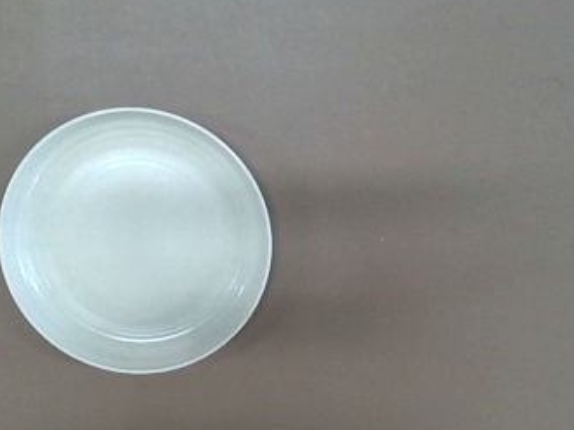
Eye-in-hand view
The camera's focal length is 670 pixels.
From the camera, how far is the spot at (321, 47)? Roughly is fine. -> It's 488 mm away.
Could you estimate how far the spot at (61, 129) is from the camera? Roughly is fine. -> Roughly 461 mm from the viewpoint.
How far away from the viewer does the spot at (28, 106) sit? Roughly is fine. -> About 479 mm from the camera.
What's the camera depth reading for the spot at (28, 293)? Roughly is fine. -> Maybe 484 mm.
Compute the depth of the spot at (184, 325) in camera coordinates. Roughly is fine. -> About 512 mm.
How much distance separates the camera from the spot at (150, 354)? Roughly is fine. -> 506 mm, roughly.
